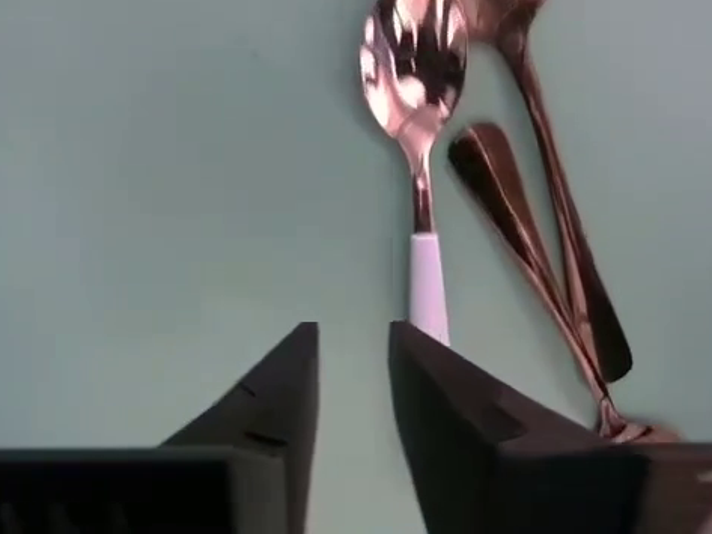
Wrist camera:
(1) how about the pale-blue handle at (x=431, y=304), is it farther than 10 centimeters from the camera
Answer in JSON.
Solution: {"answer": true}
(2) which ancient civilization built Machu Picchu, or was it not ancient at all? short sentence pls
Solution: The Inca built Machu Picchu in the 15th century, so it isn't really ancient.
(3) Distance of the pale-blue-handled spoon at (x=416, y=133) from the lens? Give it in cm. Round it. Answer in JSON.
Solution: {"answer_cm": 15}
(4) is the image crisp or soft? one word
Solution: Soft
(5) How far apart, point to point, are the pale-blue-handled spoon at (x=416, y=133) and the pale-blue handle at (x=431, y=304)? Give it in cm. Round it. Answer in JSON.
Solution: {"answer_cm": 6}
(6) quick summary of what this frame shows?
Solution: A dark two-jaw gripper is over a plain grey-green surface with a pale-handled spoon and a couple of all-metal utensils on the right.
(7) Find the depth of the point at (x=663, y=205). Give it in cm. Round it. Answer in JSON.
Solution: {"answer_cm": 17}
